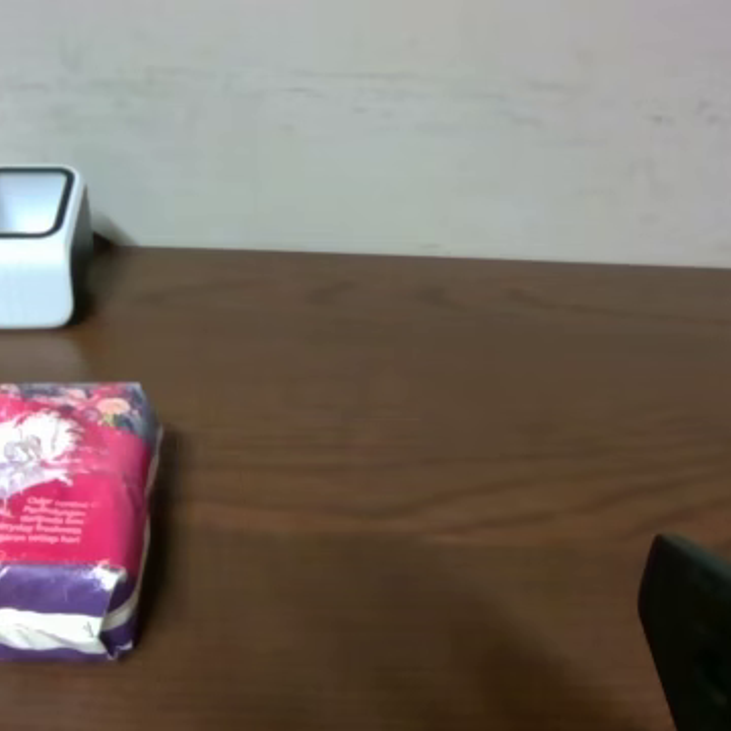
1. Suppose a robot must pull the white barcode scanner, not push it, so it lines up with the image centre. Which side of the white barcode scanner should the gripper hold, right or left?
right
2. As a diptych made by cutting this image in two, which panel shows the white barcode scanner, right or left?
left
